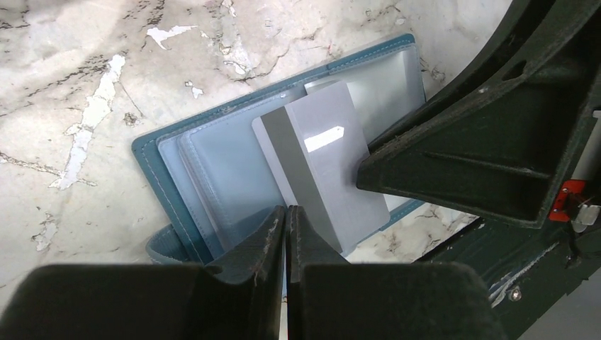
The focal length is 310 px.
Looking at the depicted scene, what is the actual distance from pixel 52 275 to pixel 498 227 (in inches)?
11.02

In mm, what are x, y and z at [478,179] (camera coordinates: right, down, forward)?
(79, 3, 139)

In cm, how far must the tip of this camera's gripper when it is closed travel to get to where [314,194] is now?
1.7

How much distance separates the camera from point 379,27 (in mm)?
176

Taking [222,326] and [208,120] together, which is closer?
[222,326]

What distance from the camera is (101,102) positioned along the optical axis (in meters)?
0.127

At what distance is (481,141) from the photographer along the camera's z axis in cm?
13.3

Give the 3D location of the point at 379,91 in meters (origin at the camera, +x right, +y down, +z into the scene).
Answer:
(0.043, -0.046, 0.172)

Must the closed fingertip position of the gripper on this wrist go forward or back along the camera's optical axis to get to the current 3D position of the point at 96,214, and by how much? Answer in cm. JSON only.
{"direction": "back", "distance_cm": 1.8}

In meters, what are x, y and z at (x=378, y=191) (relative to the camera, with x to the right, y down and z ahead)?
(0.038, 0.009, 0.157)

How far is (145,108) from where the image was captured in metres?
0.134

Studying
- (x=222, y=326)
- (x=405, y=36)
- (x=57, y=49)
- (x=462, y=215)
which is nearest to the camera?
(x=222, y=326)

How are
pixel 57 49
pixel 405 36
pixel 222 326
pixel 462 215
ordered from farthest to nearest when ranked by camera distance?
pixel 462 215 → pixel 405 36 → pixel 57 49 → pixel 222 326

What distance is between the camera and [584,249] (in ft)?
0.930

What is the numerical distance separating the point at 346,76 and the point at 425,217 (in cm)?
11.2

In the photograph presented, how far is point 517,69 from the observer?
11.7 centimetres

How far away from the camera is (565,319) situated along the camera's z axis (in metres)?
0.297

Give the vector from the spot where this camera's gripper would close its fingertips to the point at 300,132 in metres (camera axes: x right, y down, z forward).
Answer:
(0.006, -0.038, -0.001)

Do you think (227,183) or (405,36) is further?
(405,36)

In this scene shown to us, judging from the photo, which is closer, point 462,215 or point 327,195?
point 327,195

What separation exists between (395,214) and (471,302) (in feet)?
0.537

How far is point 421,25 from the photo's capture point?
0.617 ft

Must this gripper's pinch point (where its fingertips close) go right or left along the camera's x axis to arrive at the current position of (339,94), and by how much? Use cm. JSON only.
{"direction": "right", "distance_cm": 2.5}

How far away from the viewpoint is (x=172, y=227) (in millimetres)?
142

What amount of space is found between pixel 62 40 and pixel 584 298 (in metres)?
0.457

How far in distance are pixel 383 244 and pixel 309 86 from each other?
0.111 metres

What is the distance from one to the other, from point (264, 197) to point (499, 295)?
0.224 meters
